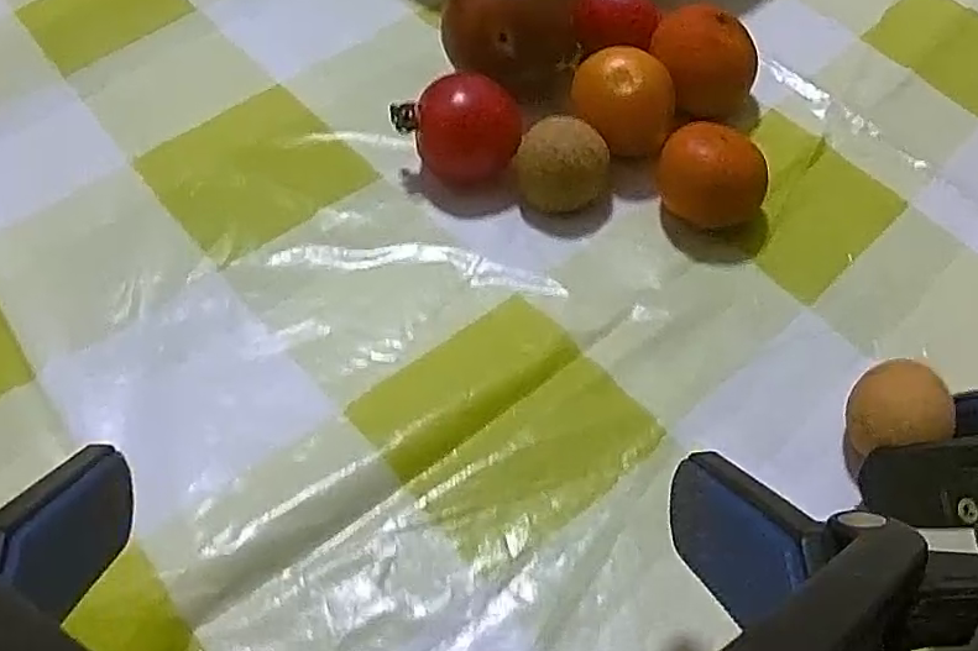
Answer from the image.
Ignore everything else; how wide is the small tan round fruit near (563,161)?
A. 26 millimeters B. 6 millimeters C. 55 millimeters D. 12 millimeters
A
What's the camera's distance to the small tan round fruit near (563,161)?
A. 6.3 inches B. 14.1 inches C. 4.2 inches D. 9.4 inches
D
